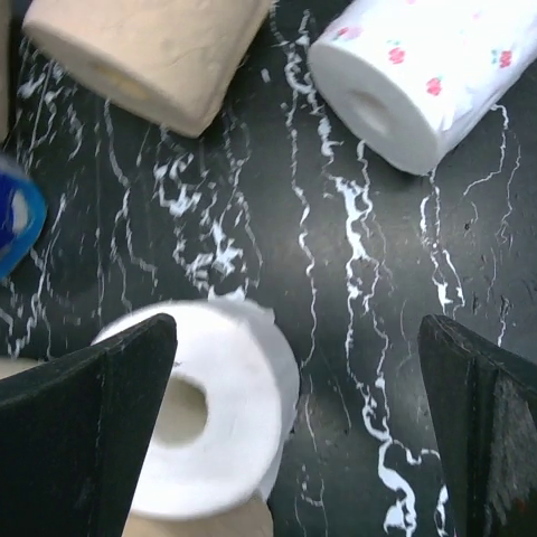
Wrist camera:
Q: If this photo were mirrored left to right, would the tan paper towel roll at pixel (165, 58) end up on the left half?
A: No.
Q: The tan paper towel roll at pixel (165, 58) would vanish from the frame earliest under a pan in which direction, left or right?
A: Right.
